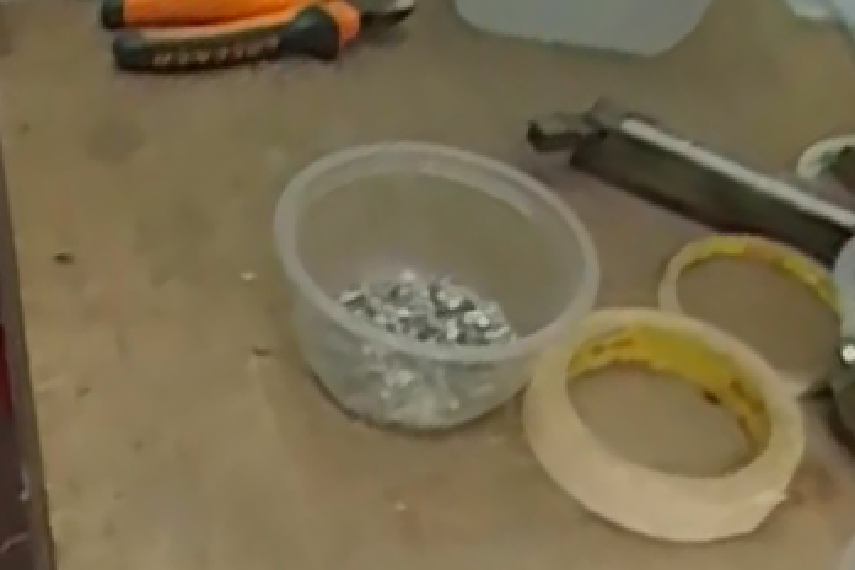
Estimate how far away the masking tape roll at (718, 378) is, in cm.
55.9
